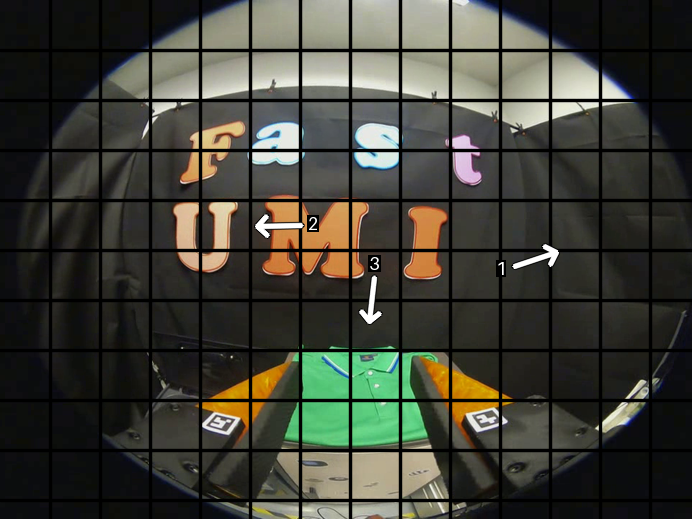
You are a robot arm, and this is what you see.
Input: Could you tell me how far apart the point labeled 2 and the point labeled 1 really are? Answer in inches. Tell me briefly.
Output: Approximately 53.7 inches.
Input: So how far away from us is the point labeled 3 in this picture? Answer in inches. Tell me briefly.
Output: The depth is 34.9 inches.
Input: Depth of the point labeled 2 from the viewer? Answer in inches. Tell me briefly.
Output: Somewhere near 32.3 inches.
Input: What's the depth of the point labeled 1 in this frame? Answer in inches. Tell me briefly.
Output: Depth: 30.9 inches.
